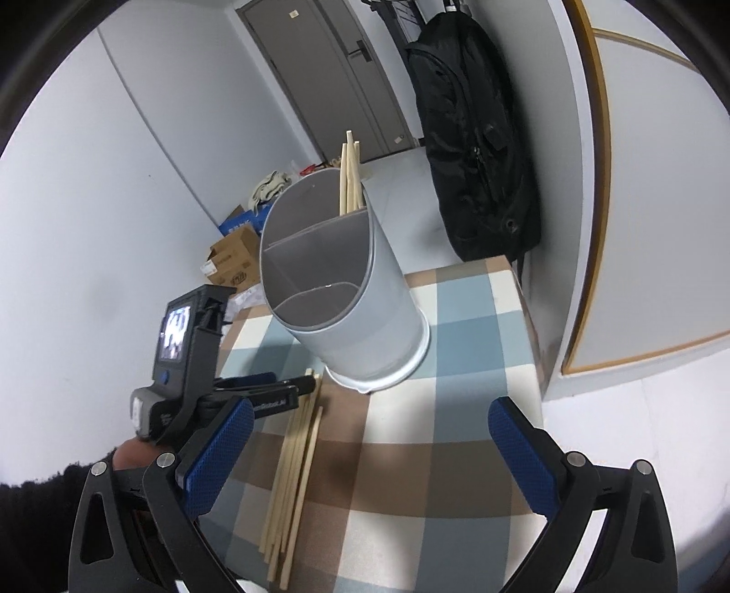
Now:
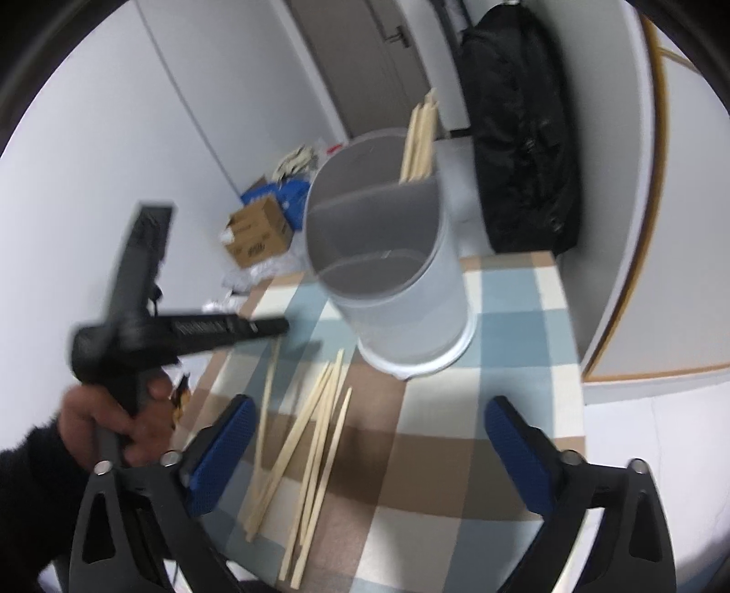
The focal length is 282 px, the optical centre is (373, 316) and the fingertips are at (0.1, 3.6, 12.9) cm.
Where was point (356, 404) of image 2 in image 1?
[327, 420]
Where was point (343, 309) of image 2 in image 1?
[298, 336]
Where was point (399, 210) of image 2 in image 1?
[340, 242]
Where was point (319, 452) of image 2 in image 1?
[297, 465]
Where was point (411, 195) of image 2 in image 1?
[349, 227]
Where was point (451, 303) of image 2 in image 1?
[395, 321]
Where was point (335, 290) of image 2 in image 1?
[289, 322]
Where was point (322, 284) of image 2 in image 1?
[277, 318]
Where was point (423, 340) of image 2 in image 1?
[376, 356]
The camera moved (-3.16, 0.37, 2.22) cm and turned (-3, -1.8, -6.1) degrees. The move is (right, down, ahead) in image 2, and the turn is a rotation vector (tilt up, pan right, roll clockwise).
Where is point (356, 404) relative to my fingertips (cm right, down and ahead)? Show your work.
Match in image 1: (327, 420)
Lens distortion: too large to triangulate
Depth ≈ 24.6 cm
Right of the camera ≈ -1.5 cm
Down from the camera ≈ 7.9 cm
From the fingertips = (right, down, depth) − fingertips = (-1.5, 7.9, 24.6) − (0.1, 3.6, 12.9) = (-1.6, 4.3, 11.7) cm
Is that point where the fingertips would close? no
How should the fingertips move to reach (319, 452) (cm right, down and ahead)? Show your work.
Match in image 1: (297, 465)
Lens distortion: too large to triangulate
Depth ≈ 22.0 cm
Right of the camera ≈ -4.6 cm
Down from the camera ≈ 11.8 cm
From the fingertips = (right, down, depth) − fingertips = (-4.6, 11.8, 22.0) − (0.1, 3.6, 12.9) = (-4.7, 8.2, 9.1) cm
Is that point where the fingertips would close? no
